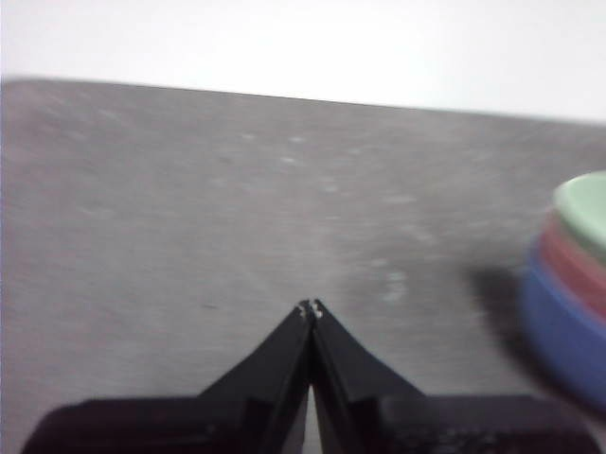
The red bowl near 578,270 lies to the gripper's right.
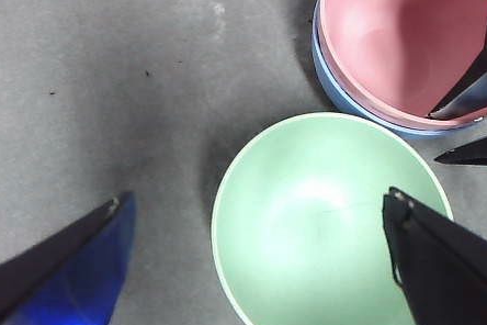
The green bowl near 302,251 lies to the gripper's right.
